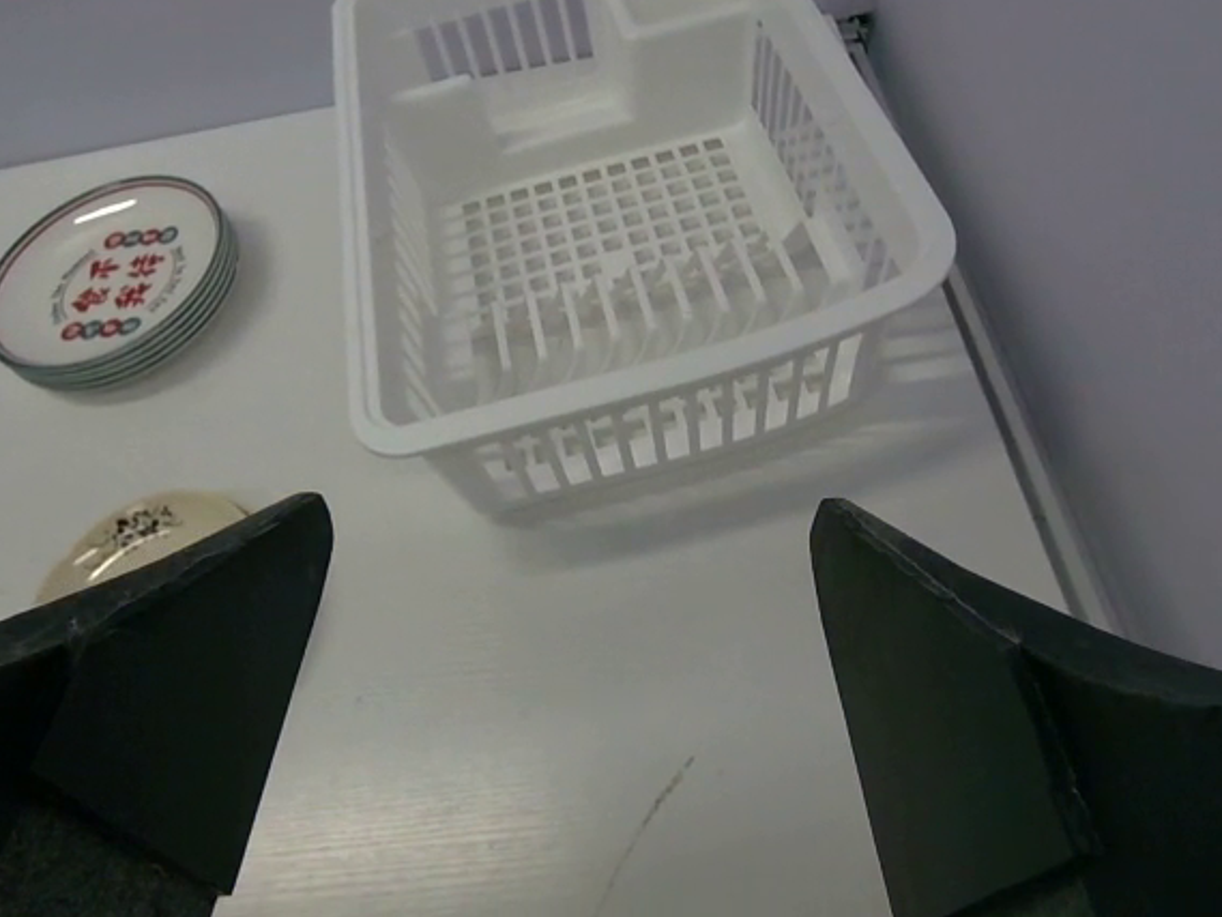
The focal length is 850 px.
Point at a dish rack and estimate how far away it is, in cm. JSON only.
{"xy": [645, 222], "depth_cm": 62.8}
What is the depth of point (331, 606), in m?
0.52
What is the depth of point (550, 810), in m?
0.44
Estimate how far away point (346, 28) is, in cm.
59.5
